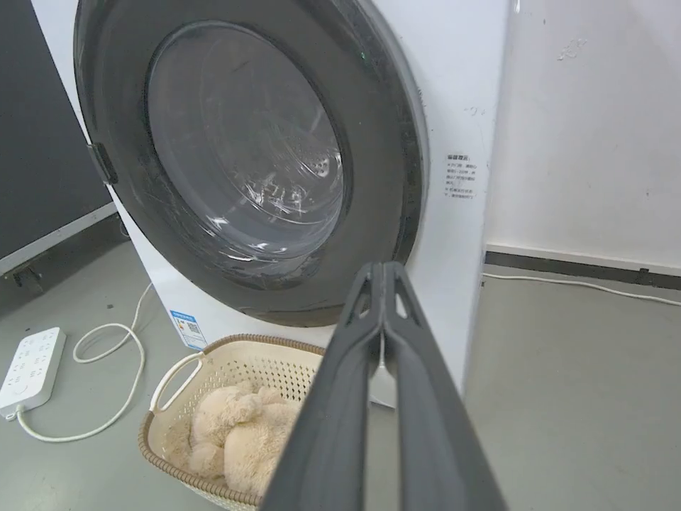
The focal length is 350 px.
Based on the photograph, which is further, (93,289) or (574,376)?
(93,289)

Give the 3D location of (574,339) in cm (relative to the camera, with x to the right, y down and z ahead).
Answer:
(52.3, 18.9, 73.3)

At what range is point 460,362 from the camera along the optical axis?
485 millimetres

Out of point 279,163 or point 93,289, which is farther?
point 93,289

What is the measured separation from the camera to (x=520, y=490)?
1.678ft

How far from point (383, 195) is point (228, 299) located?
328 mm

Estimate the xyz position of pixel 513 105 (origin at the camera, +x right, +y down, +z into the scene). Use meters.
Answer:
(0.390, -0.340, 0.745)

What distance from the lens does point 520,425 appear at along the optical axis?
597 millimetres

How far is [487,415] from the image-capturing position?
621 mm

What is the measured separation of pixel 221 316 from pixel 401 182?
19.27 inches

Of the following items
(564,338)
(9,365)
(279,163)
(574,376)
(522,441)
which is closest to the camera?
(279,163)

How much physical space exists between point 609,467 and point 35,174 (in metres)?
1.528

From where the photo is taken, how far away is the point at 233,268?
0.538m

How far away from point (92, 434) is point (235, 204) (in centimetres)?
54.0

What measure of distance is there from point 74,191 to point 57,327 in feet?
1.474

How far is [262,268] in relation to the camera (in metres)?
0.521

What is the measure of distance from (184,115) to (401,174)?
34.7cm

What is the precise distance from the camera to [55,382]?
0.829m

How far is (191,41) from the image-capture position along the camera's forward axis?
16.09 inches

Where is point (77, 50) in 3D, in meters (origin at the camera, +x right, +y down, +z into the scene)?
(-0.326, -0.255, 0.446)

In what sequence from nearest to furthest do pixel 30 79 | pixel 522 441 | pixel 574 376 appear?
pixel 522 441 < pixel 574 376 < pixel 30 79

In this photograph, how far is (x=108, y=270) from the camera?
1.233 metres

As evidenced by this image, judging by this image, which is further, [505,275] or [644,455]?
[505,275]
